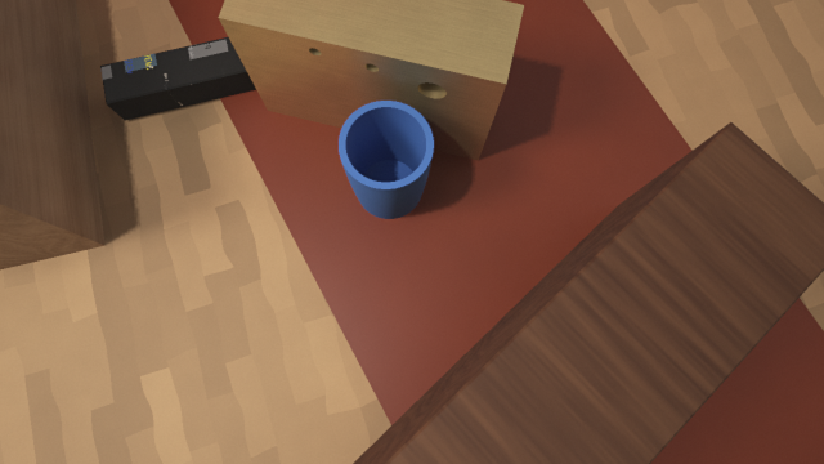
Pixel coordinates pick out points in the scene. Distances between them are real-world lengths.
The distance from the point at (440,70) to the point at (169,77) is 149 mm.
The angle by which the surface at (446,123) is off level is 90°.
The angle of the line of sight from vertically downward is 14°.
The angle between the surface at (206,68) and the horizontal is 0°.
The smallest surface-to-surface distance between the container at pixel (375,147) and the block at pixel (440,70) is 6 mm.
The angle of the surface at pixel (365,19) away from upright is 90°.
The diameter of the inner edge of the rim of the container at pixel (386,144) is 34 mm.
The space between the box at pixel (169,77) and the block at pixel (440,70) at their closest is 6 mm.
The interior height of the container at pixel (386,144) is 55 mm.
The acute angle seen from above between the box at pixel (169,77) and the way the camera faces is 71°.
